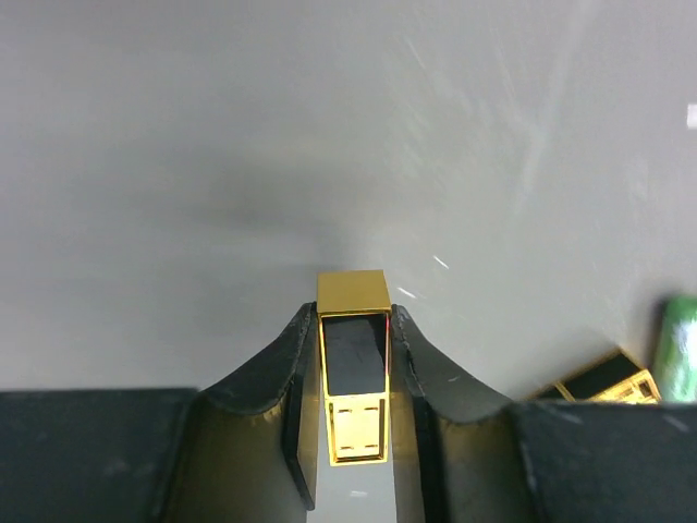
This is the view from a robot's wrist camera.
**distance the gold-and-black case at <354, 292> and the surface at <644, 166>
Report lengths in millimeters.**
149 mm.

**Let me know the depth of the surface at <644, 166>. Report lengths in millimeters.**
188 mm.

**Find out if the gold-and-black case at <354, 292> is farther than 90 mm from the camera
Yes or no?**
Yes.

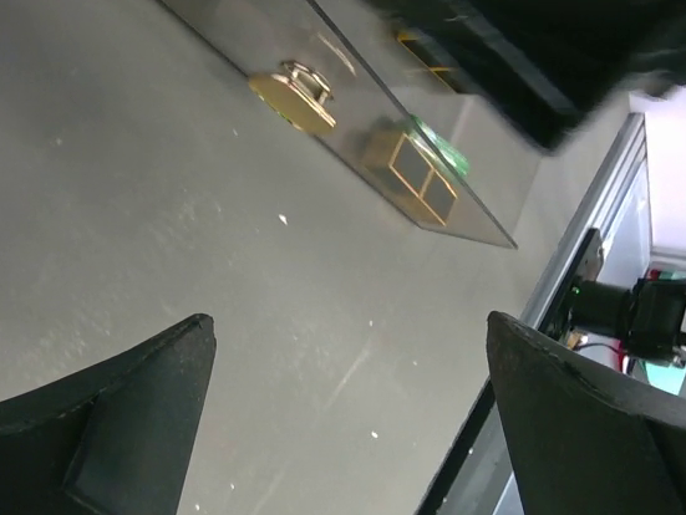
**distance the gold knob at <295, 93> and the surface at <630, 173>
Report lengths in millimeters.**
647 mm.

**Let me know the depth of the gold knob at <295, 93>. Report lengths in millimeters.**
187 mm.

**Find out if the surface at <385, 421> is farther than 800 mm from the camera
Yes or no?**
No.

